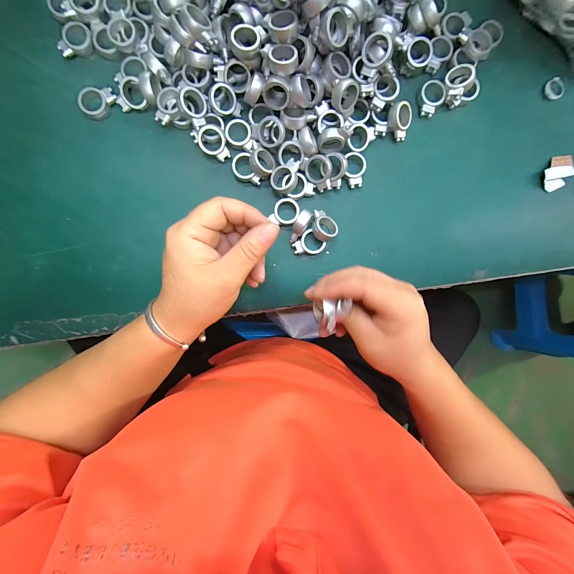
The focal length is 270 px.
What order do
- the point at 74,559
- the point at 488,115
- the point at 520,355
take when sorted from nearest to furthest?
the point at 74,559 → the point at 488,115 → the point at 520,355

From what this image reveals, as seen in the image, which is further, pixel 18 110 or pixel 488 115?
pixel 488 115

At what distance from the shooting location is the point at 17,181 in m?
0.272

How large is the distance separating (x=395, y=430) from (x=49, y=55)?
1.555 feet

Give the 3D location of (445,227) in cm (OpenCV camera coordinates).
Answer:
(17.3, -6.5, 29.9)

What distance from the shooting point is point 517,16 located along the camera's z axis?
0.289 m

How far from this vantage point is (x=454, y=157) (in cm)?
29.7

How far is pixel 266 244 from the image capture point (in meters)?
0.203

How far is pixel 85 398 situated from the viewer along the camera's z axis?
0.212 metres

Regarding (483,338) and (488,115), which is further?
(483,338)

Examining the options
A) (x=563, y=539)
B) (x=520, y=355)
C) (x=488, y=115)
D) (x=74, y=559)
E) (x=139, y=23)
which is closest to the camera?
(x=74, y=559)

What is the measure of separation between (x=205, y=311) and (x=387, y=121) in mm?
257

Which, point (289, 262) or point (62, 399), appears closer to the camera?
point (62, 399)

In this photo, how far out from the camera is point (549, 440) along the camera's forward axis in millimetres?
1033

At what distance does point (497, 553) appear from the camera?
0.479 ft

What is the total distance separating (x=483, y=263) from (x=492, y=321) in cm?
97.6

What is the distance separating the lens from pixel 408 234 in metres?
0.295

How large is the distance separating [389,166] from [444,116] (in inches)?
3.11

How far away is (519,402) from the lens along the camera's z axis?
3.461ft

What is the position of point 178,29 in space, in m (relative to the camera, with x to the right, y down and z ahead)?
(-0.094, -0.222, 0.236)

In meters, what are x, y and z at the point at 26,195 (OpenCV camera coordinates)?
(-0.260, -0.091, 0.274)

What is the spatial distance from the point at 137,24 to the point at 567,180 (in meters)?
0.469

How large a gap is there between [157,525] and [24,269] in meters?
0.281
